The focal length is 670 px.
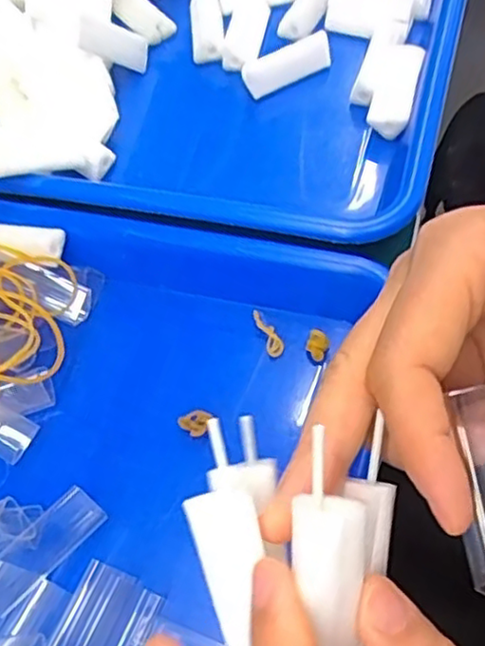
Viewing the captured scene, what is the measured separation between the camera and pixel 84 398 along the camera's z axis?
303 mm

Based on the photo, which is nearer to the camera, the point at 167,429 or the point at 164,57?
the point at 167,429

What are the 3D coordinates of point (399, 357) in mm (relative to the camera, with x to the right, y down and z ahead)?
(39, 9, 166)

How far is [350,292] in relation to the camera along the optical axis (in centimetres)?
29.4

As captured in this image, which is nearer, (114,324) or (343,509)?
(343,509)

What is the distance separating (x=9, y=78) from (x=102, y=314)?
162mm

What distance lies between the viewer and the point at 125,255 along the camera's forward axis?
0.323 meters

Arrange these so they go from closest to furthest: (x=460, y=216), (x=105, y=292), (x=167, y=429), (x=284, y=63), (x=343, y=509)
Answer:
(x=343, y=509)
(x=460, y=216)
(x=167, y=429)
(x=105, y=292)
(x=284, y=63)

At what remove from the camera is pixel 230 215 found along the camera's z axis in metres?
0.316

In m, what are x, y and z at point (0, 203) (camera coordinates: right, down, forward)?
(-0.115, -0.054, 0.342)

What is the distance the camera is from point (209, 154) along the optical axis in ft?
1.227

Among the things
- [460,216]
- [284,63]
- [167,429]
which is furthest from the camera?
[284,63]

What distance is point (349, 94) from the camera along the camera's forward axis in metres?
0.373

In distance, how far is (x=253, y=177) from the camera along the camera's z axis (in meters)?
0.360

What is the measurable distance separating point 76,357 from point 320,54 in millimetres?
207

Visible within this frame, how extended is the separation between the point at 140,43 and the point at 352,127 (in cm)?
13.0

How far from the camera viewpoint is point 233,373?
0.978ft

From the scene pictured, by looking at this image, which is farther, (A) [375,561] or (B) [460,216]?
(B) [460,216]

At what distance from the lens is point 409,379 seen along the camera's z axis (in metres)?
0.164

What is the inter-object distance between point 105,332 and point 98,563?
10.6cm

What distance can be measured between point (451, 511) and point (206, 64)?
319 millimetres

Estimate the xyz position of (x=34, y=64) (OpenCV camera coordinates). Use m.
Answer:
(-0.112, -0.136, 0.399)

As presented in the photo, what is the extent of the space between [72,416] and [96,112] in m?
0.169
